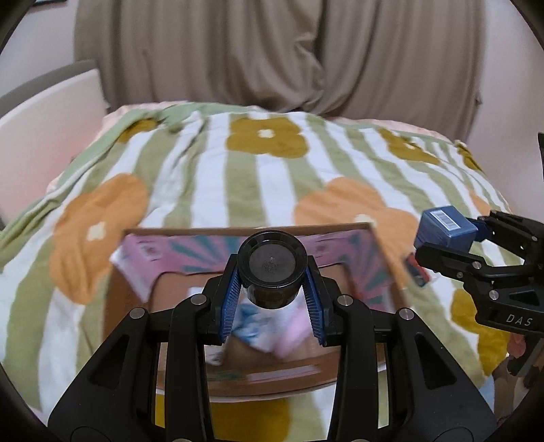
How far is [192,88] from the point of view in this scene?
2.708 ft

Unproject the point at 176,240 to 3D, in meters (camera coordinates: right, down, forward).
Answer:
(-0.121, 0.039, 0.244)

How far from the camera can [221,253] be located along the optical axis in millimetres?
271

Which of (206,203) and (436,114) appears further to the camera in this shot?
(436,114)

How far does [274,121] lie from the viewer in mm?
746

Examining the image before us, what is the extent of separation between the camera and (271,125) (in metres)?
0.726

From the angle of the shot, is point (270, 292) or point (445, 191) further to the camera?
point (445, 191)

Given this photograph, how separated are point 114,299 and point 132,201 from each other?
0.279m

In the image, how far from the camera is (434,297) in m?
0.289

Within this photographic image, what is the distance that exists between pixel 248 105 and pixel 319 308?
1.007m

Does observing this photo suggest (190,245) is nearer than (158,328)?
No

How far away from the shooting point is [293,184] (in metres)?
0.485

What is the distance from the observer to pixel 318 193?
0.478 metres

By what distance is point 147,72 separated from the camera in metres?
0.735

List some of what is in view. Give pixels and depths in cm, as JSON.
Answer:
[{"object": "open cardboard box", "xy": [384, 252], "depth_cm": 24.0}, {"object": "black round jar", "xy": [272, 265], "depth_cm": 10.3}]

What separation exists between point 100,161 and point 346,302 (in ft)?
2.082

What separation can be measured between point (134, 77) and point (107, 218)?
0.874m

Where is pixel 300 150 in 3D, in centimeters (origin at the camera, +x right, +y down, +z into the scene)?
(9.0, -18.2, 62.9)
